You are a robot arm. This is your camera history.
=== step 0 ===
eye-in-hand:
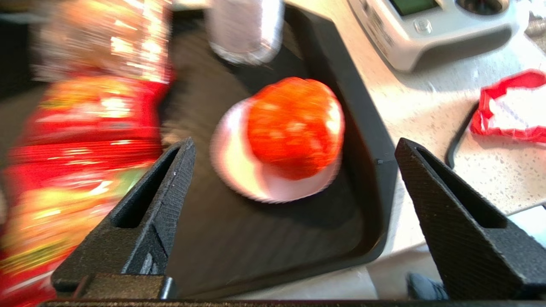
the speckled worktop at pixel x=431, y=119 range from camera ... 11 inches.
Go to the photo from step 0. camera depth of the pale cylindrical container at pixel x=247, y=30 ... 10 inches.
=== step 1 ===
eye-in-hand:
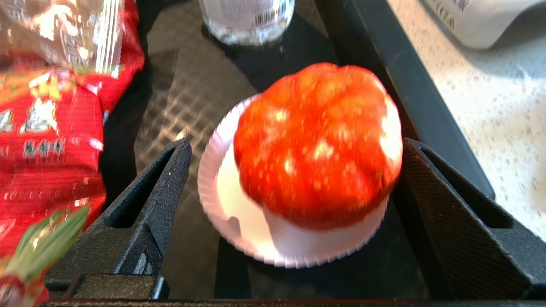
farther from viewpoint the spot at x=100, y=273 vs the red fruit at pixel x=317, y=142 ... The red fruit at pixel x=317, y=142.
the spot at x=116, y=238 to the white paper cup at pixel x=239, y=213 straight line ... 3 inches.
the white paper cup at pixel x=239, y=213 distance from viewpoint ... 6 inches.
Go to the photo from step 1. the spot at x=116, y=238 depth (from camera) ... 3 inches.
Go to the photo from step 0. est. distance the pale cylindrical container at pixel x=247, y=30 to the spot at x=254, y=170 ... 5 inches.
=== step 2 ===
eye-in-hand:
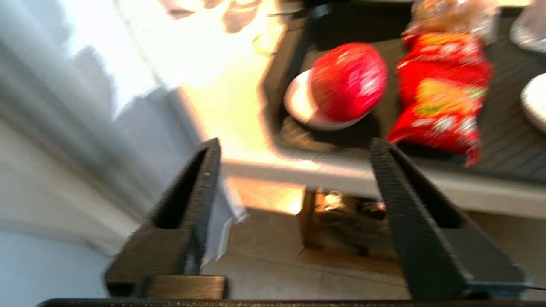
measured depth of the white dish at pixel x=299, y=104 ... 13 inches.
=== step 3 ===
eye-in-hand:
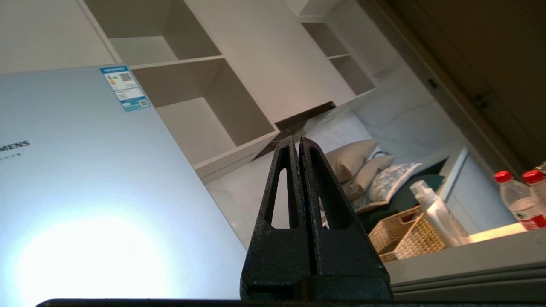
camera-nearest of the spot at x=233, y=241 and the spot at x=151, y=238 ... The spot at x=151, y=238.
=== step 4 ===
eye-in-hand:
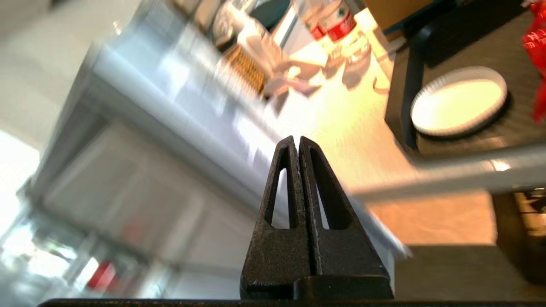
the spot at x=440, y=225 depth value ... 45 inches.
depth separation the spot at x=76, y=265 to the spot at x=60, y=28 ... 22 inches.
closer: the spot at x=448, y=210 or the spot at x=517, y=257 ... The spot at x=517, y=257.
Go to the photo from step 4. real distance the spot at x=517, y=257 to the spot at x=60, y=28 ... 72 inches.
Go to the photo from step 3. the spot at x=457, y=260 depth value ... 18 inches.
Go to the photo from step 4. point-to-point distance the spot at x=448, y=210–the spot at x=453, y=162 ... 41 inches.
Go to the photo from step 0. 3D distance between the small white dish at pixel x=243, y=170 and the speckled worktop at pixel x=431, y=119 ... 8 inches.
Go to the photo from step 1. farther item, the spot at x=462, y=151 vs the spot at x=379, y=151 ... The spot at x=462, y=151.
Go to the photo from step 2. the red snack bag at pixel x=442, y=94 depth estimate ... 11 inches.
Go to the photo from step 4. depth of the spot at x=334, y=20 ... 21 inches.
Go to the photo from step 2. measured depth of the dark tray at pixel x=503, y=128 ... 12 inches.
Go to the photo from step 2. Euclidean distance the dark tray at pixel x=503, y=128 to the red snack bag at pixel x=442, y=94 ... 3 inches.
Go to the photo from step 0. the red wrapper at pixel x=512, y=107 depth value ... 11 inches.
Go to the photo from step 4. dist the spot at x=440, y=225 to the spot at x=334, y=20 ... 40 inches.
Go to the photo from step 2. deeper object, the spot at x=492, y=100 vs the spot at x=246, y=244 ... The spot at x=246, y=244.
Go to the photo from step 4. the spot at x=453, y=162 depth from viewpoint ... 12 inches.
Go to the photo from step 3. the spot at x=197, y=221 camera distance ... 25 inches.
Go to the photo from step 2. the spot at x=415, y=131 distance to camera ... 10 inches.
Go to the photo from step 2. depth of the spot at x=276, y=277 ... 41 inches.
